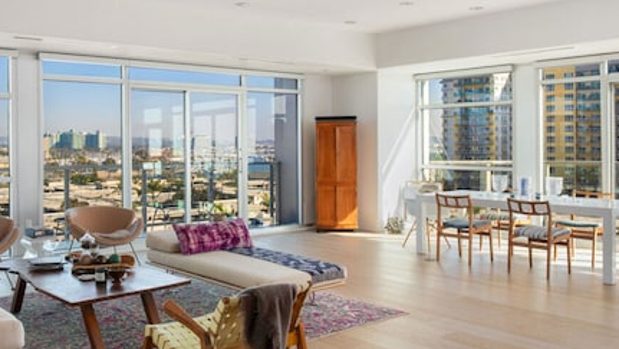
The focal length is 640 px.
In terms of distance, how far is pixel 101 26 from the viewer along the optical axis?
677 cm

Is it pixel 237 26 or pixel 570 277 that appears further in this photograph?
pixel 237 26

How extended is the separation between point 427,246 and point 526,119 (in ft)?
8.18

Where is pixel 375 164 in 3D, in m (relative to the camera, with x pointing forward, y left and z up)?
(10.21, -1.03, 0.16)

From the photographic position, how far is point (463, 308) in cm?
556

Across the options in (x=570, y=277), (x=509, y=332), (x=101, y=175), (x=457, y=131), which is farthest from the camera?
(x=457, y=131)

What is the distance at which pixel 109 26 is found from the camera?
684 centimetres

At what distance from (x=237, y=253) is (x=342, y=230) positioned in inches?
180

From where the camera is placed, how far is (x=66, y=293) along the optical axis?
167 inches

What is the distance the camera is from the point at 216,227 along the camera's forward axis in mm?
6107

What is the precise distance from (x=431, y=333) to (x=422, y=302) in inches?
37.4

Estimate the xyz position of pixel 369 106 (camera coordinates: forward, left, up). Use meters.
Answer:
(10.26, -0.95, 1.08)

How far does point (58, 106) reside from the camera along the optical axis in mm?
7655

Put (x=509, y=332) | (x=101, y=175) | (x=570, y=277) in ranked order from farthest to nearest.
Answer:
(x=101, y=175)
(x=570, y=277)
(x=509, y=332)

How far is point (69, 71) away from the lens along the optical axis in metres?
7.72

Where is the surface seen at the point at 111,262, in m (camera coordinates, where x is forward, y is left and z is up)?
(4.81, 1.53, -0.68)

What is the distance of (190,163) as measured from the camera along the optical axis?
359 inches

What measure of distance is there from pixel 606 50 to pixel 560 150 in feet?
4.86

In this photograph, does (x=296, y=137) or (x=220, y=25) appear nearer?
(x=220, y=25)

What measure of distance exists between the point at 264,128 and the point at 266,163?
0.55 meters

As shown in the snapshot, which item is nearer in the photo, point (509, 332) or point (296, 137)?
point (509, 332)

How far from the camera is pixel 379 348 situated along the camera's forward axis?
4.44 meters

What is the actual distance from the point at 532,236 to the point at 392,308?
2284 mm
